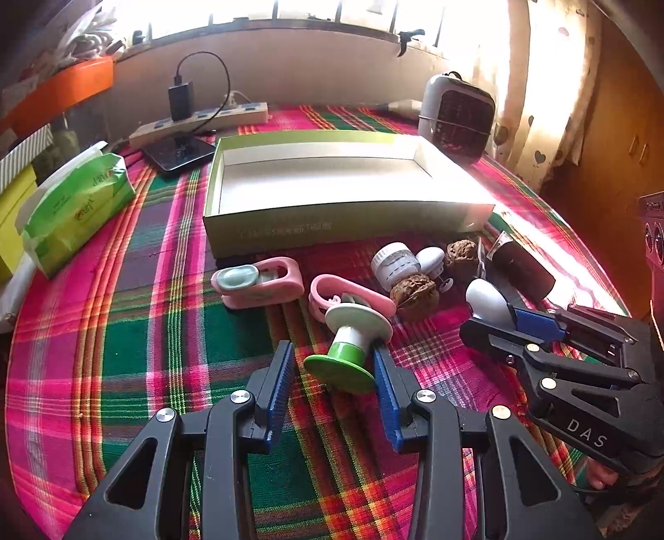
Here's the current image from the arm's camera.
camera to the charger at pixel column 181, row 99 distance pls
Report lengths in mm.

Its depth is about 289 millimeters.

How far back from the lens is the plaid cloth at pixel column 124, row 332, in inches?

About 4.7 inches from the camera.

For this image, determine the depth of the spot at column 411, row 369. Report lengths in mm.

Close to 129 millimeters.

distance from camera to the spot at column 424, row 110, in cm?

Somewhere near 28.3 centimeters.

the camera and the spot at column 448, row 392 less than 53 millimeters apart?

no

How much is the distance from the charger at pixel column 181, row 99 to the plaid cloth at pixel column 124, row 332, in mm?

Best guess: 396 millimeters.

